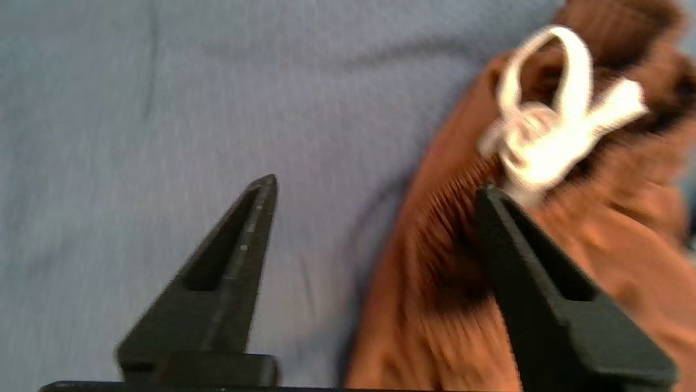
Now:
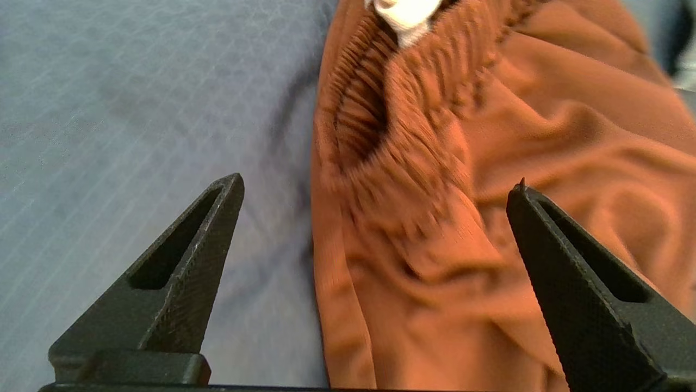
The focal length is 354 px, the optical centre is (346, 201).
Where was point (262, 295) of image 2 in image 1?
[294, 377]
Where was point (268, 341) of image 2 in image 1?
out of view
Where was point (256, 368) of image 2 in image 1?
out of view
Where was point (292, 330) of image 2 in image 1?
out of view
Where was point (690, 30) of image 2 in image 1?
out of view
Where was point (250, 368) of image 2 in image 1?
out of view
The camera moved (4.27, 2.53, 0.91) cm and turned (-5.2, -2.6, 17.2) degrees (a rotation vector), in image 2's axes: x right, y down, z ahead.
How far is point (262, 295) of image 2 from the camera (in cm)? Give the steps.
Same point in image 1: (294, 377)
Lens distortion: small
With the camera's turn undone = (294, 377) rotated by (5.2, 2.6, -17.2) degrees = (359, 343)
Shift in x = 359 − 262 = 97 px
Pixels from centre = 359 − 346 = 13 px
Depth = (focal length × move right − pixels from centre × move ahead) ÷ shift = (354 × 4.27 − 13 × 0.91) ÷ 97 = (1511.58 − 11.83) ÷ 97 = 1499.75 ÷ 97 = 15.5 cm
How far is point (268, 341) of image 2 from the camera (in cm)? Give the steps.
Same point in image 1: out of view, so can't triangulate
Depth ≈ 15.8 cm
